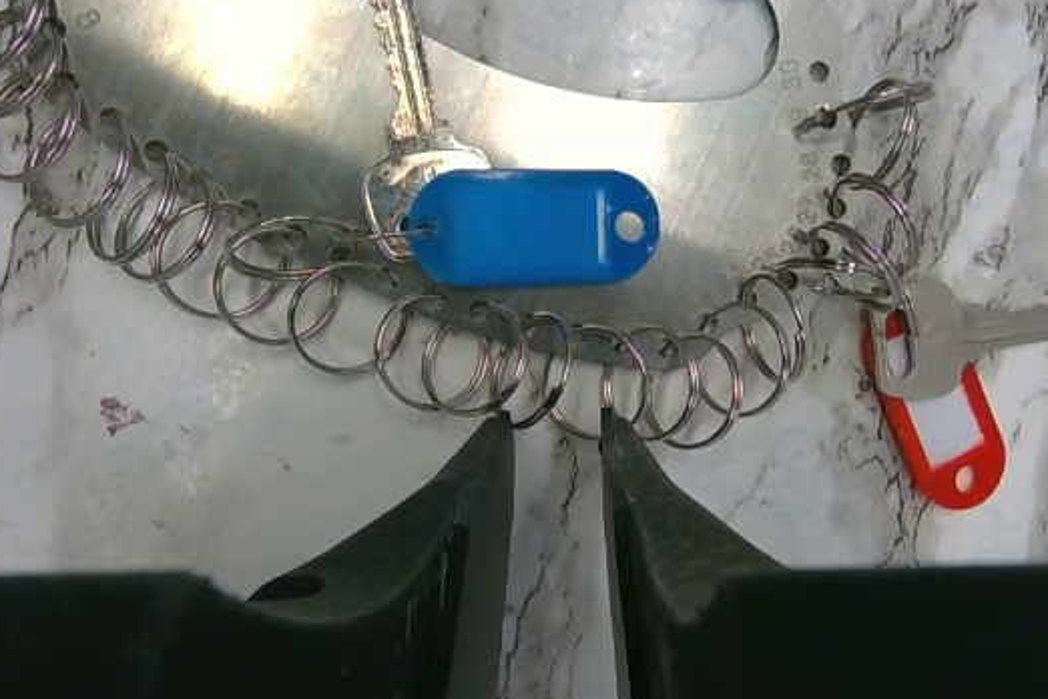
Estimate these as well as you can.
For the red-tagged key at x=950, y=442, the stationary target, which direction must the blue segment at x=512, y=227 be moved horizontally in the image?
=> Right
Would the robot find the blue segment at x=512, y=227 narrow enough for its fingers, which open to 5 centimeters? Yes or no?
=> Yes
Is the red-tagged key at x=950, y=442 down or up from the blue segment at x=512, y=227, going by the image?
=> Down
